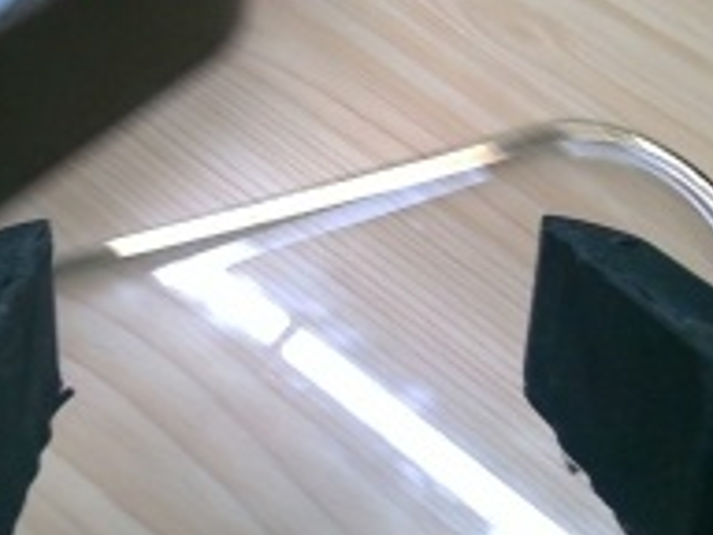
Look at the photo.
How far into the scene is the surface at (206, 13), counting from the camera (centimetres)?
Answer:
21.9
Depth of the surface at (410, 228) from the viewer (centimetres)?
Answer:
23.0
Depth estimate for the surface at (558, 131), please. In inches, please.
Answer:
10.3
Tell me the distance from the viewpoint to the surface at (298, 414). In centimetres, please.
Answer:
19.4
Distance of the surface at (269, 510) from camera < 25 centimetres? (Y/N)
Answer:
Y
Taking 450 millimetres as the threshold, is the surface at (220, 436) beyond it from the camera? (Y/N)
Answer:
N
